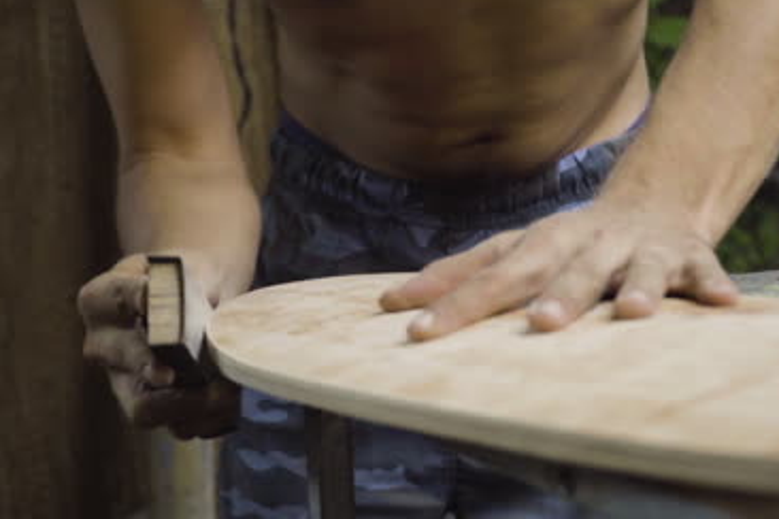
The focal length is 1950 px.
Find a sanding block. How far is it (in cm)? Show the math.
Location: (177, 324)
Opposite edges: (160, 256), (194, 386)
Span in pixels = √((194 − 160)² + (386 − 256)²) = 134 px
Actual span ≈ 7.5 cm
Depth = focal length × actual span ÷ span in pixels = 1950 × 7.5 ÷ 134 = 109.1 cm
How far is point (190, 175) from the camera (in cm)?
152.5
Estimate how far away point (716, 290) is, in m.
1.057
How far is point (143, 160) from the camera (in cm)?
155.2
